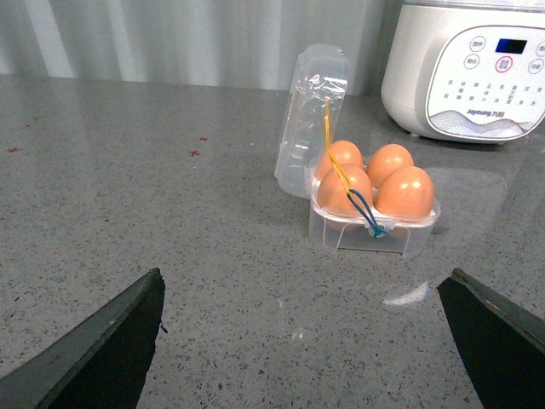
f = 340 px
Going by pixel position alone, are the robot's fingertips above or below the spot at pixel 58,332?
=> Above
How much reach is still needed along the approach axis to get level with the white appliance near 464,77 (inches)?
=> 14.2 inches
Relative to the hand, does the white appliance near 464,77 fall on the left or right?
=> Right
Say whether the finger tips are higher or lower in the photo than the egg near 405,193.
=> Lower
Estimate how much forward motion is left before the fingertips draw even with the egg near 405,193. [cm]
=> 14.4 centimetres
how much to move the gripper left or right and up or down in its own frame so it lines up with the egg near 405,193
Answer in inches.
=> Right by 3.5 inches; down by 1.8 inches
